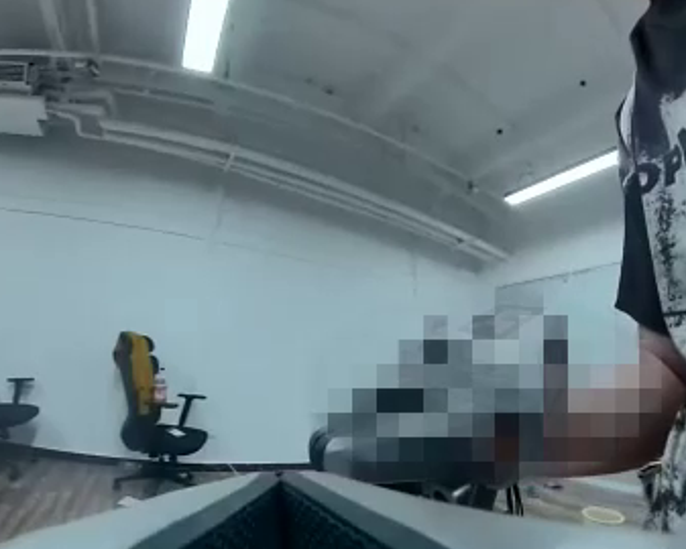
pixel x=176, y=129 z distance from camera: 8.7 feet
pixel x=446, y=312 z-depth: 13.8 feet
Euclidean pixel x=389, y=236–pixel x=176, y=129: 9.0 feet
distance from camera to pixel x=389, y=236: 13.2 feet
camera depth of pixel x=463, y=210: 15.0 feet
